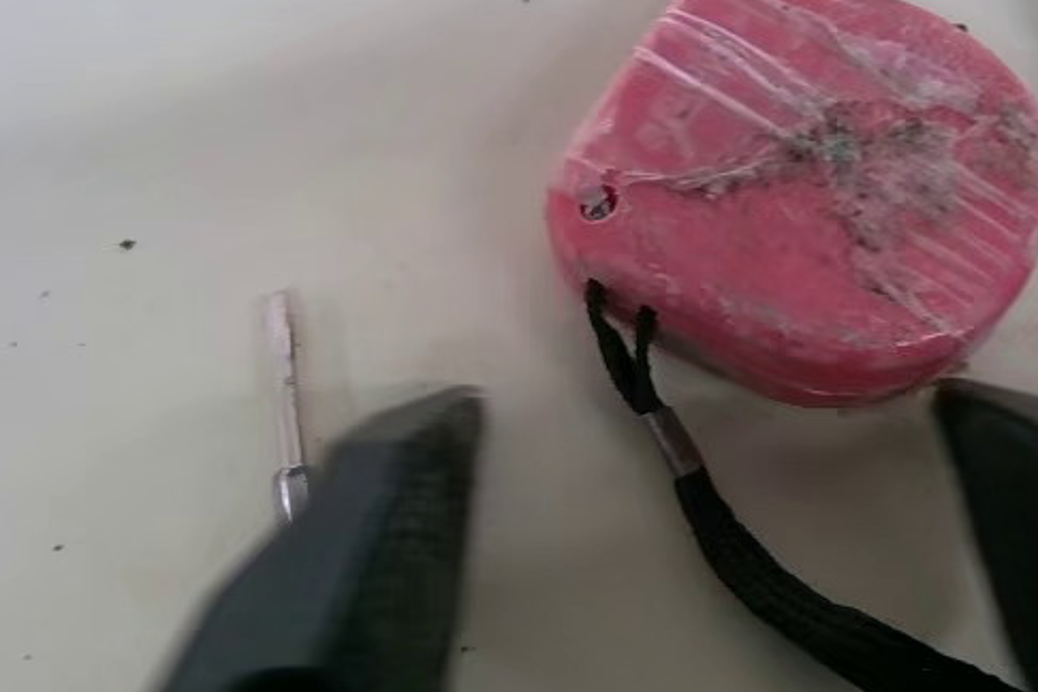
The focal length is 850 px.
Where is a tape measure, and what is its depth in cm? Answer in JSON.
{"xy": [814, 229], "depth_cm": 10.1}
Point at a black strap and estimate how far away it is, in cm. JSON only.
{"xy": [806, 603], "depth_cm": 9.5}
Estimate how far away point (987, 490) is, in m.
0.09
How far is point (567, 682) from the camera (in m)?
0.09
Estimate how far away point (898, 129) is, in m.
0.11
